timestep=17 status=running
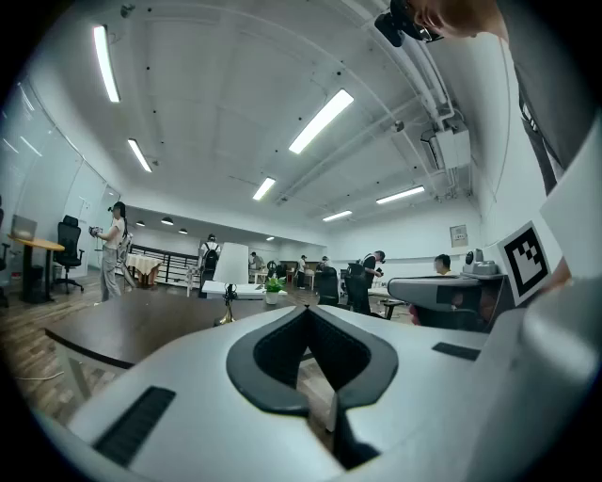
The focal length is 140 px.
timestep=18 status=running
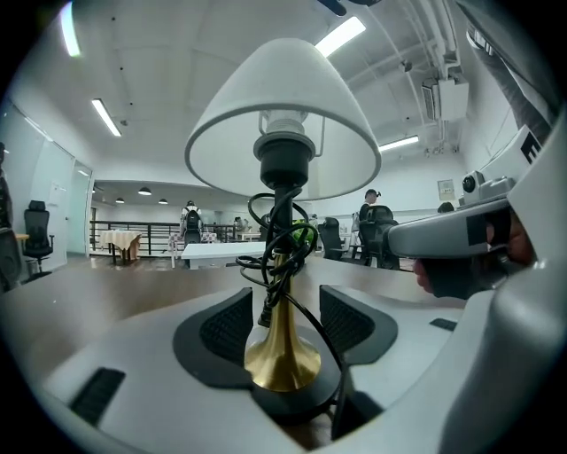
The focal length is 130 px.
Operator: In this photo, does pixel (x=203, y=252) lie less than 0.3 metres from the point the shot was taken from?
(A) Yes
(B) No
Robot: (B) No
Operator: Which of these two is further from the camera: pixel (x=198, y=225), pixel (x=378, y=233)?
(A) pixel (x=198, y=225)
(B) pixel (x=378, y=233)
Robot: (A) pixel (x=198, y=225)
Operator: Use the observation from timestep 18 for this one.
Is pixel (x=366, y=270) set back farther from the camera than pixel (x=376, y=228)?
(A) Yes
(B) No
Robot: (B) No
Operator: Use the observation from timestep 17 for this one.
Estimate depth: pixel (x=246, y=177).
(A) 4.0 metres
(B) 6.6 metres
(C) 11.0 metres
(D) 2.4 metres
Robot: (A) 4.0 metres
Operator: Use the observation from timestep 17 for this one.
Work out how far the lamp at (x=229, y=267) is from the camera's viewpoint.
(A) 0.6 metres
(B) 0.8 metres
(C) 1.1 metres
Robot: (A) 0.6 metres
